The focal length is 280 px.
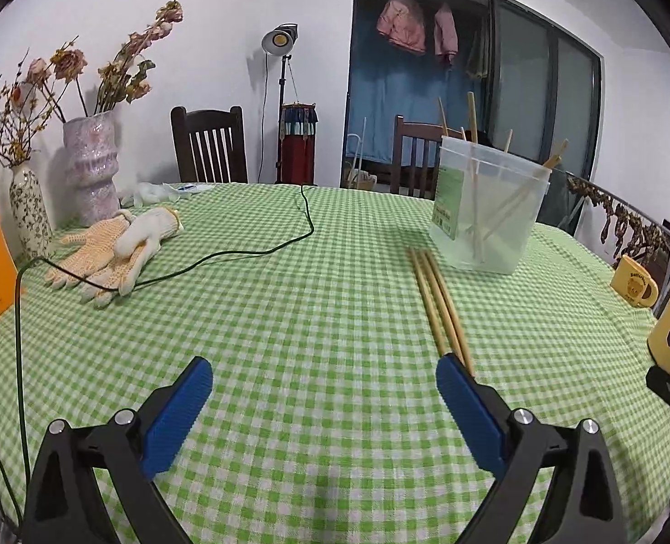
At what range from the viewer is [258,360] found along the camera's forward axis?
212mm

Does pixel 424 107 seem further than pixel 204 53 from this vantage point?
Yes

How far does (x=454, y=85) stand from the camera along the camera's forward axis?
241.8 cm

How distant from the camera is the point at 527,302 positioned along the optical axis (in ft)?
1.039

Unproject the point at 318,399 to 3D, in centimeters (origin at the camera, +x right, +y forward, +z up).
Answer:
(-1.1, 18.6, -9.1)

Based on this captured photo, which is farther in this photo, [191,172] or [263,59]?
[263,59]

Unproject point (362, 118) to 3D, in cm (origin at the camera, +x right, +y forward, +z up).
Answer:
(32.2, 281.9, 173.2)

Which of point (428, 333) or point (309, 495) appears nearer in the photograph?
point (309, 495)

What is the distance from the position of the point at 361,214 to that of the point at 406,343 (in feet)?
1.102

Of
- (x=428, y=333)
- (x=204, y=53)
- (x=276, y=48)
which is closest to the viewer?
(x=428, y=333)

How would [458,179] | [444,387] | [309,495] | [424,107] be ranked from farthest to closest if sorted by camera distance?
[424,107] > [458,179] > [309,495] > [444,387]

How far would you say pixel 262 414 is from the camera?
17.0cm

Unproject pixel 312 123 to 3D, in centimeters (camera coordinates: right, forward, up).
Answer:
(-13.2, 155.8, 92.3)

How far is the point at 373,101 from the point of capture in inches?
106.50

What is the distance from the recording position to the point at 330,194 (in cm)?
63.8

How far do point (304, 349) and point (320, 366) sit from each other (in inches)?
0.89

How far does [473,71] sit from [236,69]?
2.310 metres

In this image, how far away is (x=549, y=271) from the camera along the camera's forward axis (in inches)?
16.26

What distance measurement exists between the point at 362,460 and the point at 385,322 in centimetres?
14.2

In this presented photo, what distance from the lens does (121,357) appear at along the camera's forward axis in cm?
18.6

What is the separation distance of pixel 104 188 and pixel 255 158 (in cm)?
138.5

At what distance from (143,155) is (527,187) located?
0.995m

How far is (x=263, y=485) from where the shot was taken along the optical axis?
125 millimetres
